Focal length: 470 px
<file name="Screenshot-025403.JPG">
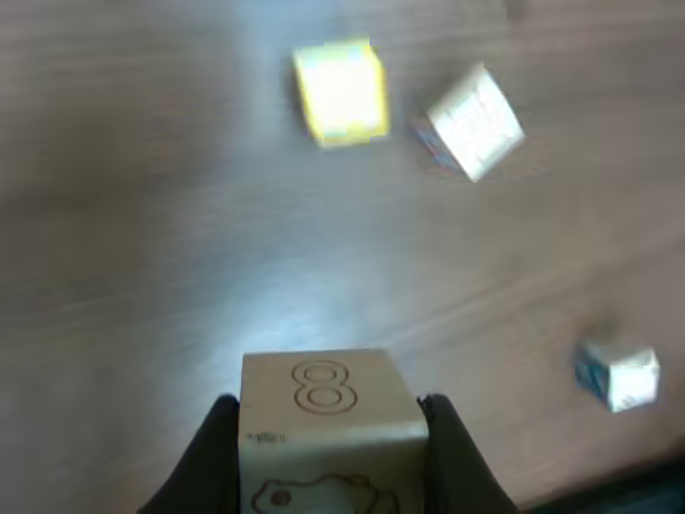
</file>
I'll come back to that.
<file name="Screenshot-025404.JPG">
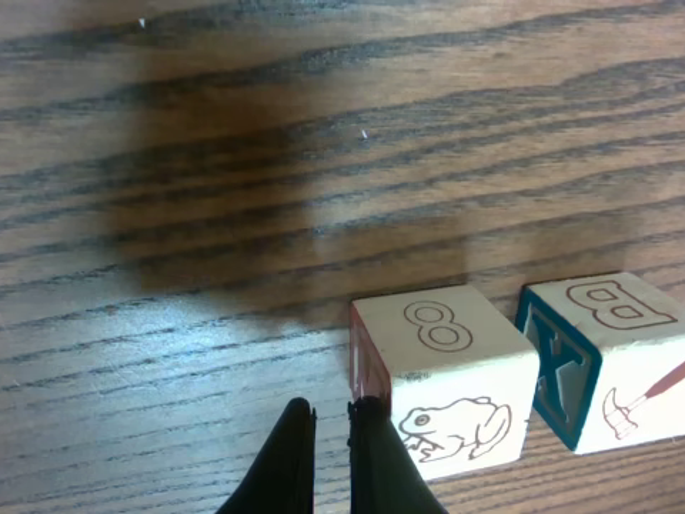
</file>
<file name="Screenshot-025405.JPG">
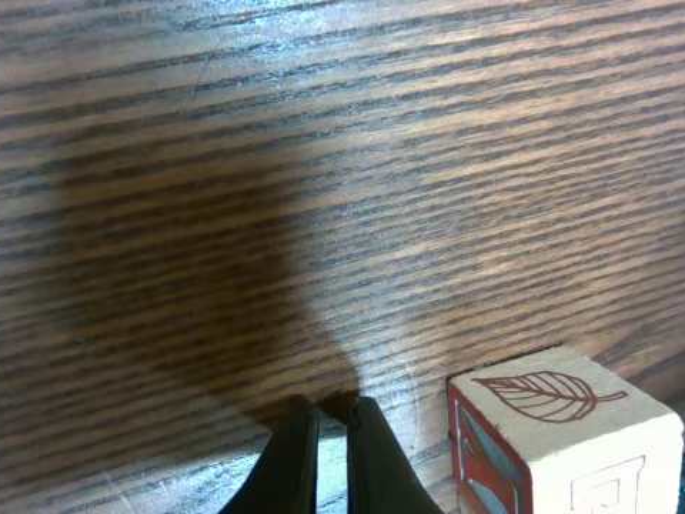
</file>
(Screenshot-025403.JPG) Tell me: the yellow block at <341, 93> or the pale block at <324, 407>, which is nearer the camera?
The pale block is nearer.
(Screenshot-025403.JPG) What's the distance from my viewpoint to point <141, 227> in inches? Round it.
About 8 in from the camera.
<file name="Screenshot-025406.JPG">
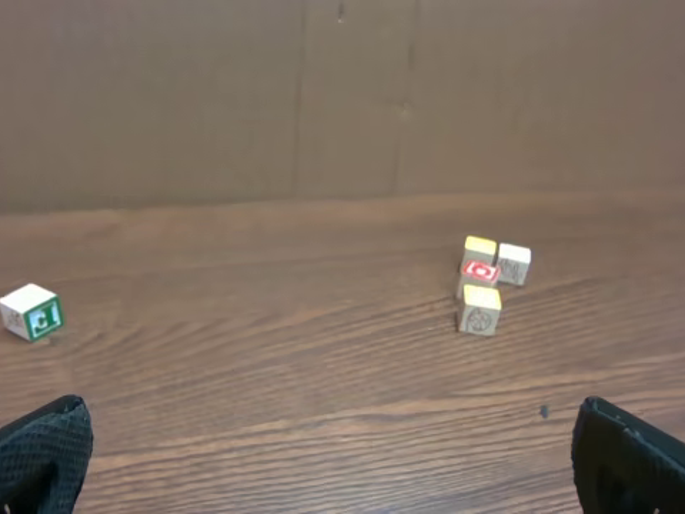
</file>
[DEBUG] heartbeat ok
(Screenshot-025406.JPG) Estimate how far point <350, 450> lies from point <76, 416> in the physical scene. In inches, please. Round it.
Best guess: 9 in.
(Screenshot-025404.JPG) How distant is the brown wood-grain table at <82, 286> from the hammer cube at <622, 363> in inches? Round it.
Straight line: 4 in.
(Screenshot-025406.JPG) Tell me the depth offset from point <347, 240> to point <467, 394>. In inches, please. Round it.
Looks like -8 in.
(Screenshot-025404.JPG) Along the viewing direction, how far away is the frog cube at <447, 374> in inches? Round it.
Around 3 in.
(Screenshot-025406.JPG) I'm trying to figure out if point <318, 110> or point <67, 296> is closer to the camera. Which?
It looks like point <67, 296> is nearer.
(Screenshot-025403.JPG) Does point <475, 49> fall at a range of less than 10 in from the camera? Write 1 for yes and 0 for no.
1
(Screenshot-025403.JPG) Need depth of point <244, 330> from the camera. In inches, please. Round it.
Maybe 9 in.
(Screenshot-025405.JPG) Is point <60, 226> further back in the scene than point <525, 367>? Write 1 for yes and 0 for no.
0
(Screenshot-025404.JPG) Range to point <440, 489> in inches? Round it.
Its depth is about 6 in.
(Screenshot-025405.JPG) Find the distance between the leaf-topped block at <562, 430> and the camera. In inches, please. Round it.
The depth is 3 in.
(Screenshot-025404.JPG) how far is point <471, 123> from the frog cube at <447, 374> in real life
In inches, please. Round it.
Roughly 2 in in a straight line.
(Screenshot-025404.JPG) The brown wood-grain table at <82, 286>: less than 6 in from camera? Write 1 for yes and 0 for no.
1
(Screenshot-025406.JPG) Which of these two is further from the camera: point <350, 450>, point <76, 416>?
The more distant is point <350, 450>.
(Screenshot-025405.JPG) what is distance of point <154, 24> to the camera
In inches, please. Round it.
Depth: 3 in.
